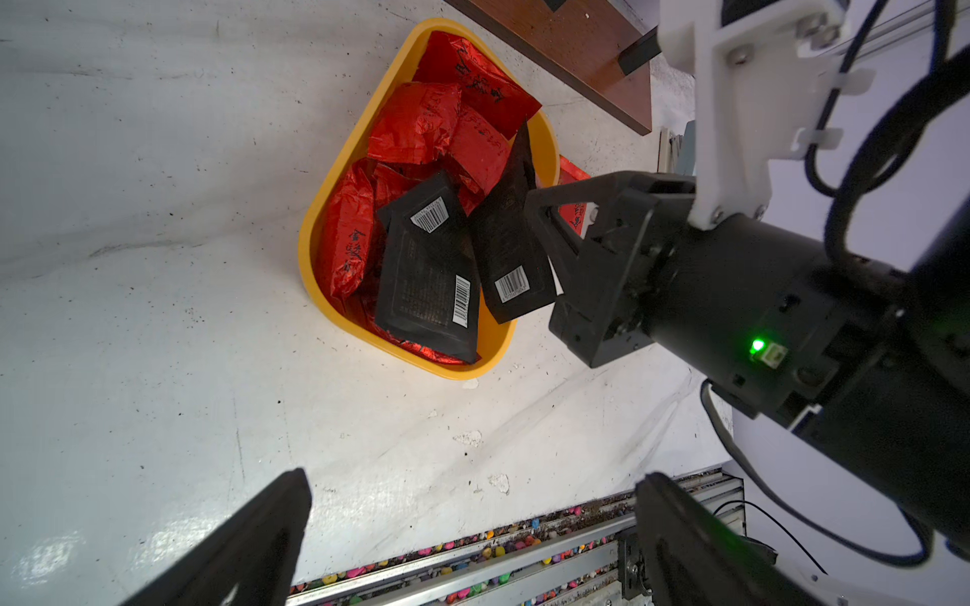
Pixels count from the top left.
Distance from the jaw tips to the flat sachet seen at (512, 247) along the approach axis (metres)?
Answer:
0.162 m
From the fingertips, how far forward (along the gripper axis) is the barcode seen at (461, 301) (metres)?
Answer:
0.165 m
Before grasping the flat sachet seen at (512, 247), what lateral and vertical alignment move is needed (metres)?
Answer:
0.024 m right, 0.012 m up
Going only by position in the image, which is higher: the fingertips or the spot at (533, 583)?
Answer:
the fingertips
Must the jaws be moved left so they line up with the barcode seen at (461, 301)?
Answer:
yes
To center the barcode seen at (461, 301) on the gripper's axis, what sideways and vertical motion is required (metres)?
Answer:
0.011 m left, 0.029 m down
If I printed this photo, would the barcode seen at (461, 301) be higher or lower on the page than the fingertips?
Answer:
higher
